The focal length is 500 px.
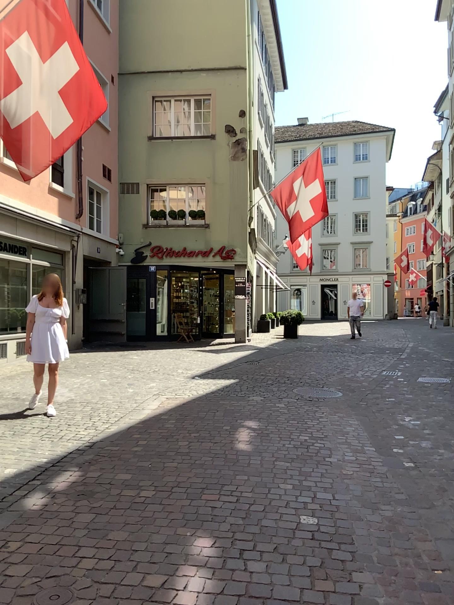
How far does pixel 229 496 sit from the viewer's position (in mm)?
3463

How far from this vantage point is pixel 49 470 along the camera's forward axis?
13.1 feet

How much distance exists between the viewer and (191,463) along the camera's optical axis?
4109 mm

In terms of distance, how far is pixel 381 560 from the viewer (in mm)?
2662

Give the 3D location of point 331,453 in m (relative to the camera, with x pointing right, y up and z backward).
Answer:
(0.89, -1.33, -4.37)

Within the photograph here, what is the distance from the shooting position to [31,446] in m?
4.54

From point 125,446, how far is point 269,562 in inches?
88.3

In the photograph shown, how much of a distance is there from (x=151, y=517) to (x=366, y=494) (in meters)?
1.52

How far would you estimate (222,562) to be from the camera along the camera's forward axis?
259 cm

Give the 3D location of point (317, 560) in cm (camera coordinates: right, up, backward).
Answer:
(47, -136, -263)

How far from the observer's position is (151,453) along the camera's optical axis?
14.2 ft

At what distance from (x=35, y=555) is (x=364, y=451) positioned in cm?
285

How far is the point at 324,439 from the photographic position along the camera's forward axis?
4.73 m

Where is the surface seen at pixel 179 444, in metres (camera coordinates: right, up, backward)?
(-0.44, -1.31, -4.58)

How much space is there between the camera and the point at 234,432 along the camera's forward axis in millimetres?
4906
